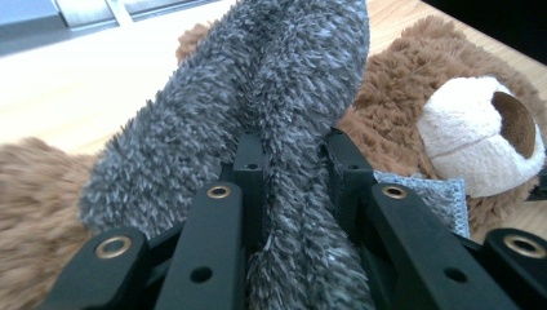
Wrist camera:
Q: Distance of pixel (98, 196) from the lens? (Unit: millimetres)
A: 98 mm.
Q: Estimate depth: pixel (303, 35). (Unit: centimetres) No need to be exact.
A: 10 cm.
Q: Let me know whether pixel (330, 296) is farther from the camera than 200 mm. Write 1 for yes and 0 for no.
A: 0
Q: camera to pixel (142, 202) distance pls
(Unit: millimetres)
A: 98 mm.
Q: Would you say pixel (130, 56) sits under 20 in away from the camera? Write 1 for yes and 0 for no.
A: 1
